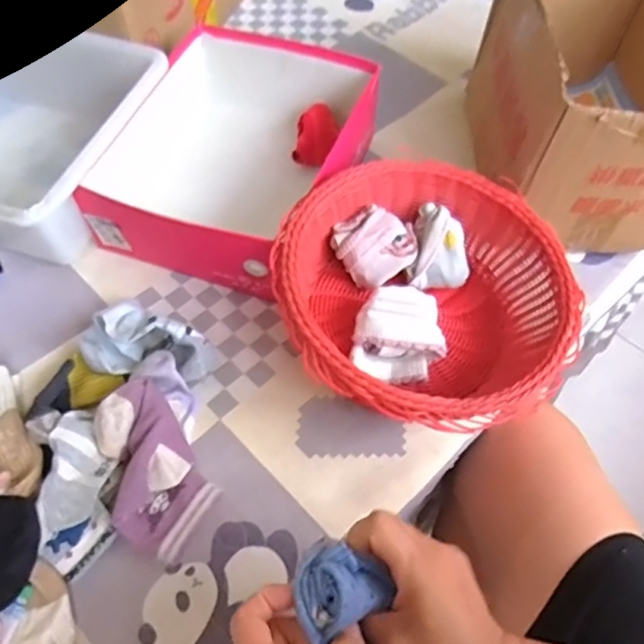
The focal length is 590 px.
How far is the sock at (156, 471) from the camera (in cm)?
51.4
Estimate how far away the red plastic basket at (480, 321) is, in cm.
57.9
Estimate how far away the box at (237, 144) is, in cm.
68.5
